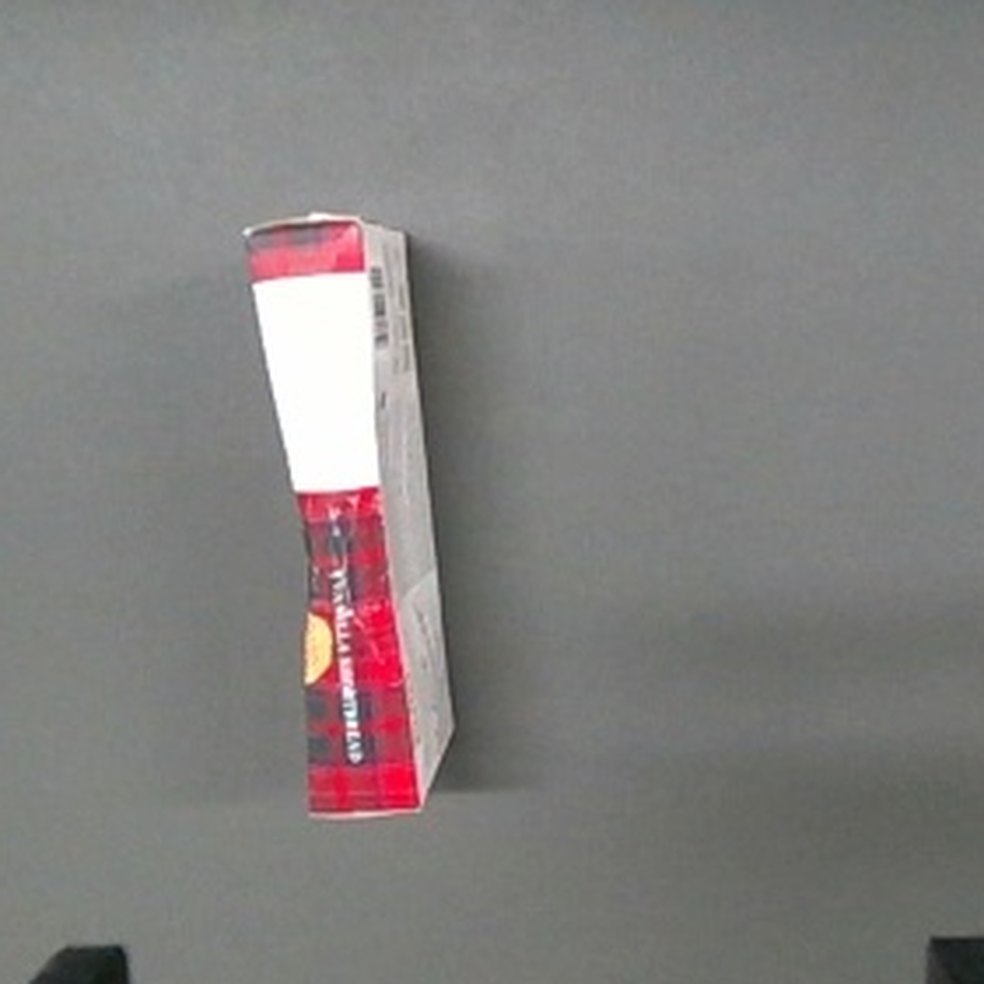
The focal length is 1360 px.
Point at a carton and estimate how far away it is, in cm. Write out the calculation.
Location: (348, 509)
Edge pixels: (322, 214), (391, 812)
Span in pixels = sqrt((391 - 322)**2 + (812 - 214)**2) = 602 px
Physical span ~ 21.3 cm
Depth = focal length * physical span / span in pixels = 1360 * 21.3 / 602 = 48.1 cm
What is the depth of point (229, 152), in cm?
51.0
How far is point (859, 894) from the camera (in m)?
0.57
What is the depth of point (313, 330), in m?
0.44
